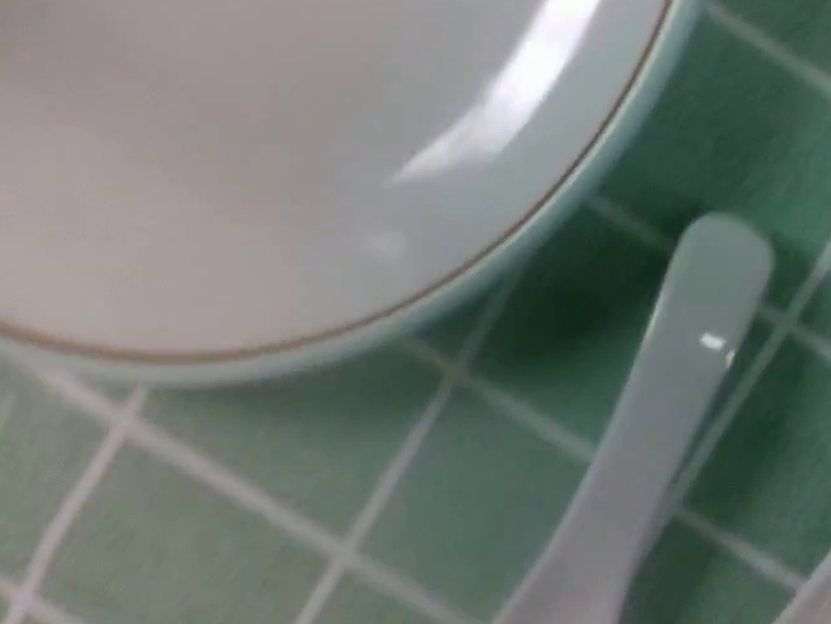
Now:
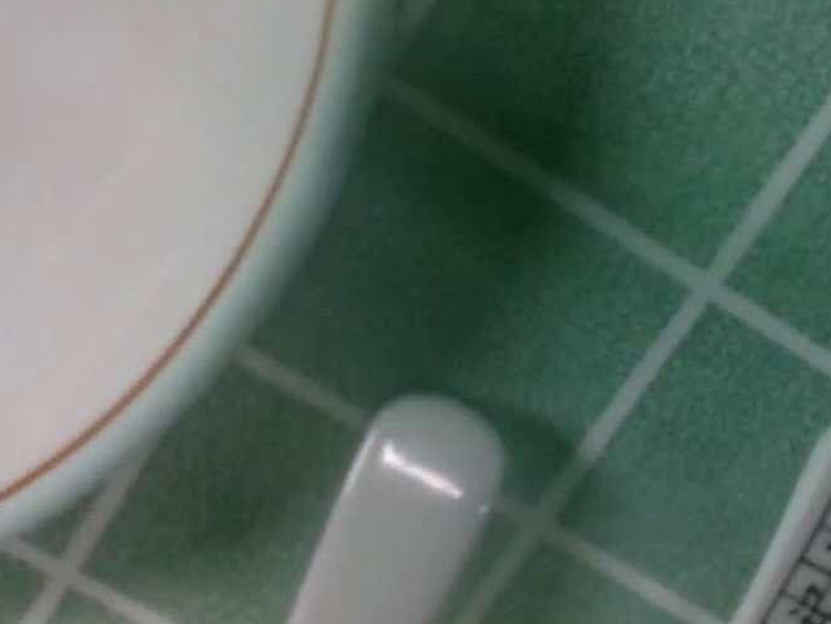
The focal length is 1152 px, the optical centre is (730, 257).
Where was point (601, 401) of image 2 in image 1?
out of view
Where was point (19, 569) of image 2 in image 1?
[425, 368]
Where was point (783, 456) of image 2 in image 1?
out of view
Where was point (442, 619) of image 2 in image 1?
[719, 397]
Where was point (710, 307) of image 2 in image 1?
out of view
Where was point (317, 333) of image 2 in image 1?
[636, 180]
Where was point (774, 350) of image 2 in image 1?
out of view
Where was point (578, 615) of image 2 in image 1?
[818, 391]
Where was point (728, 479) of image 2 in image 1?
out of view
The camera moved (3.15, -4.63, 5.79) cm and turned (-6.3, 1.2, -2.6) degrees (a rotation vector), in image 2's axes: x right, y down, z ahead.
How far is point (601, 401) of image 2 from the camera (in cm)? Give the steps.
In image 1: out of view, so can't triangulate
Depth by eye ≈ 14.7 cm
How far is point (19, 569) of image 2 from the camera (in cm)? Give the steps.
In image 1: (425, 368)
Lens distortion: small
Corrected for the turn = (425, 368) rotated by (6.3, -1.2, 2.6) degrees = (398, 227)
Disparity in x = 398 - 19 = 379 px
Pixels from centre = 398 - 730 = -332 px
Depth = (focal length * move right - pixels from centre * move ahead) / disparity = (1152 * 3.15 - (-332) * 5.79) / 379 = (3628.8 - (-1922.28)) / 379 = 5551.08 / 379 = 14.6 cm
